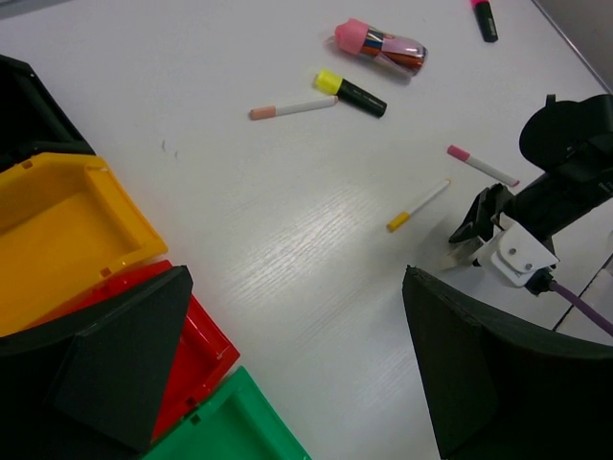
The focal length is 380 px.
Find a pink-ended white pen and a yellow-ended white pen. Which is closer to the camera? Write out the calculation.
Pink-ended white pen: at (481, 165), depth ≈ 55.5 cm
Yellow-ended white pen: at (419, 206), depth ≈ 50.1 cm
Depths: 50.1 < 55.5
Answer: yellow-ended white pen
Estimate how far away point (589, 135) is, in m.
0.29
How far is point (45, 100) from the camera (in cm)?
37.4
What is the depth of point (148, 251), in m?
0.34
